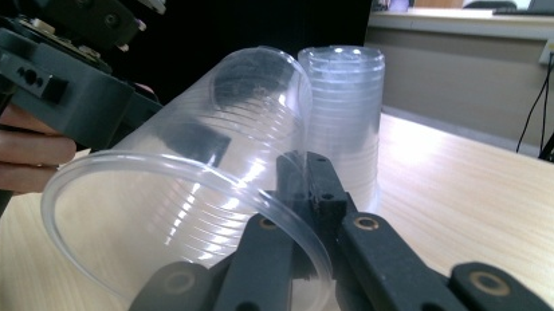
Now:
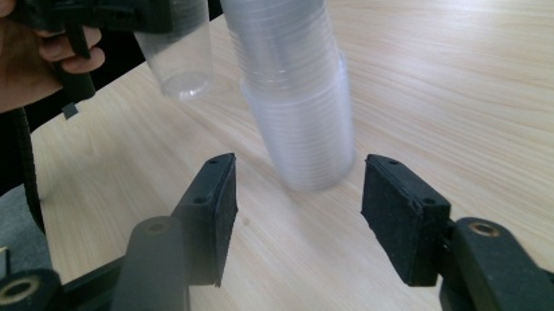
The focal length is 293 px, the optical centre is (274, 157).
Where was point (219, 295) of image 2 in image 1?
out of view
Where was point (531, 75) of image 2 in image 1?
[505, 224]
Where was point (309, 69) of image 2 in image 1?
[356, 191]
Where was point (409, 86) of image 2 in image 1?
[405, 213]
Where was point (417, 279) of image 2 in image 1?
on the gripper
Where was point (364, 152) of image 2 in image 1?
hidden
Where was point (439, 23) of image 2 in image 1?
[422, 162]
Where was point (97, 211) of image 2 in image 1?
[62, 292]
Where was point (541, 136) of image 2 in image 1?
[527, 282]
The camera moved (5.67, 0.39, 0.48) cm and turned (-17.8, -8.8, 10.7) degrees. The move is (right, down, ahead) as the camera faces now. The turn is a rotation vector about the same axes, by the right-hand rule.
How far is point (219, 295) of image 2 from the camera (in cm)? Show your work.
Match in image 1: out of view, so can't triangulate
Depth: about 20.2 cm
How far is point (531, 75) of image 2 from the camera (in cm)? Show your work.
Match in image 1: (505, 224)
Lens distortion: small
Corrected for the turn = (505, 224) rotated by (17.8, 8.8, -10.7) degrees = (590, 80)
Disparity in x = 590 - 531 = 59 px
Pixels from centre = 590 - 274 = 316 px
Depth = (focal length * move right - pixels from centre * move ahead) / disparity = (293 * 5.67 - 316 * 0.48) / 59 = (1661.31 - 151.68) / 59 = 1509.63 / 59 = 25.6 cm
